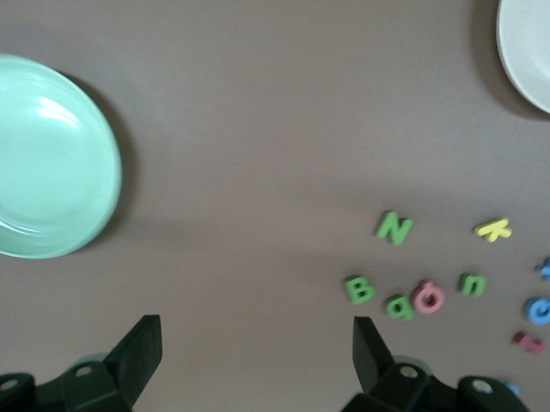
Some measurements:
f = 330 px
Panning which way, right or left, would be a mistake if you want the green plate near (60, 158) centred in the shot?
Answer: right
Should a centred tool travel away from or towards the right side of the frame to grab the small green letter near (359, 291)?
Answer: towards
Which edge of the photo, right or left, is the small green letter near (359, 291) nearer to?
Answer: right
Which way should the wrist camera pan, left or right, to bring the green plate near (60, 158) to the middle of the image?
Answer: left
